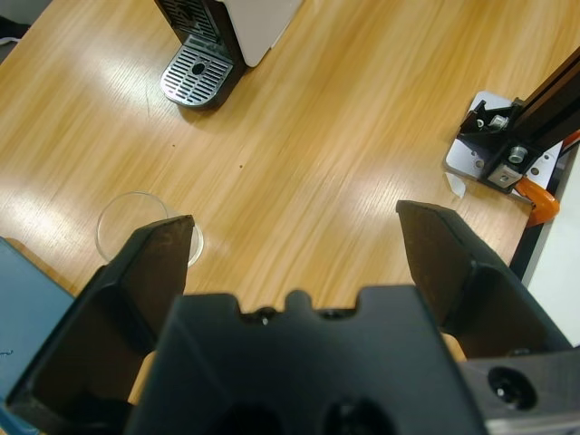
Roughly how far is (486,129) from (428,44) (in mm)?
151

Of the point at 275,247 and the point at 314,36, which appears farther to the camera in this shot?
the point at 314,36

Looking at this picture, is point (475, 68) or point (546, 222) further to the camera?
point (475, 68)

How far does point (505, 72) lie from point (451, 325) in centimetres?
40.6

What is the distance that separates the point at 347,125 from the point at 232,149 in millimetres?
150

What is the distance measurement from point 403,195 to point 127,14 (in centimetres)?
50.2

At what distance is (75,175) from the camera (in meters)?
0.362

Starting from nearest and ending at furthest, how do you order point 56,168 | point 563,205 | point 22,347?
point 563,205
point 22,347
point 56,168

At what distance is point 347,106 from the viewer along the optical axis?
1.134ft

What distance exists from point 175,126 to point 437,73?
0.350 metres

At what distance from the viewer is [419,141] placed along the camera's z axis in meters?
0.328

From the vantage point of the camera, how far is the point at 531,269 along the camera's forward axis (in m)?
0.288

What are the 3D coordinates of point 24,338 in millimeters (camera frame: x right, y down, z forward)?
(-335, 127, 321)

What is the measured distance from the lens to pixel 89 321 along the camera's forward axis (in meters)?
0.067

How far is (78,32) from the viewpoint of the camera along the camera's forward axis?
1.359 ft

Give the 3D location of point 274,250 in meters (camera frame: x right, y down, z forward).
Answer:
(-0.026, 0.018, 0.317)

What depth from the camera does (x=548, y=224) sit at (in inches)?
11.67

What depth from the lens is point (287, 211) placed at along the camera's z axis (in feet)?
1.067

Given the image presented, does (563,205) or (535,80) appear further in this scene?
(535,80)

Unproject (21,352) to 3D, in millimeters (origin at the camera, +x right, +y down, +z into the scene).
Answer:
(-337, 144, 318)

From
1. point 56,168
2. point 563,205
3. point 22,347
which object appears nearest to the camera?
point 563,205

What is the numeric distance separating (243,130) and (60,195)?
0.262 metres

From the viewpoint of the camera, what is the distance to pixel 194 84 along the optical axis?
13.44 inches
